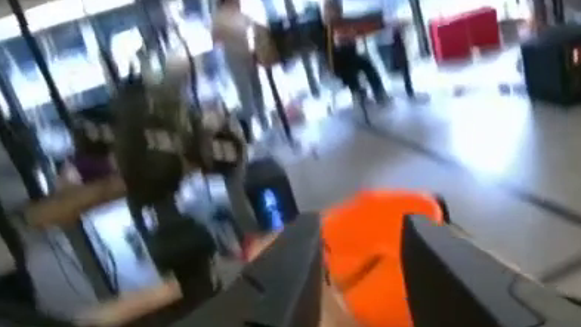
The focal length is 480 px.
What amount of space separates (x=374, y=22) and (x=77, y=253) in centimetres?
253.9

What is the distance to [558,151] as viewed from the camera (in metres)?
2.494

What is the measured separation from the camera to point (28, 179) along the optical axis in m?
2.140

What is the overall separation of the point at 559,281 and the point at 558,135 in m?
1.298

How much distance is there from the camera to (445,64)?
351.4 cm

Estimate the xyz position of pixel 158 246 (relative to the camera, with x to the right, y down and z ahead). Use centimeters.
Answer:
(-18.2, 11.6, 69.2)

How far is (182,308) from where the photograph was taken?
75.2cm

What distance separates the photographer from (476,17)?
3.404 meters

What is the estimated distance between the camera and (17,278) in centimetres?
209.6

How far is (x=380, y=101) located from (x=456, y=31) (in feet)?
2.876

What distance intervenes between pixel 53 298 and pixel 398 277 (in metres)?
2.042

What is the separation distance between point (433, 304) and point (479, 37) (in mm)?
3759

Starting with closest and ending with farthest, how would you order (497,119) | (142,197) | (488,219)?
(142,197), (488,219), (497,119)

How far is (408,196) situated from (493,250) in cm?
153.9

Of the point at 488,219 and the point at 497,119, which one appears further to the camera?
the point at 497,119

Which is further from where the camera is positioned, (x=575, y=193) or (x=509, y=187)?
(x=509, y=187)

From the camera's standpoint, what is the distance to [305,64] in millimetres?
3647

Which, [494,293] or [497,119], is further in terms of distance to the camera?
[497,119]

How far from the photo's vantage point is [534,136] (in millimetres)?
2751

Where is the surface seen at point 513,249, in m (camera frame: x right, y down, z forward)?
(0.915, 0.351, 1.903)

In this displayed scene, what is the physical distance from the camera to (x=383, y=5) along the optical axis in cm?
378.3

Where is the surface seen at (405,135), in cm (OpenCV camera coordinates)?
(83.8, -20.4, 342.7)

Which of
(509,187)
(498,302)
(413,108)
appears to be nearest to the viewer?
(498,302)
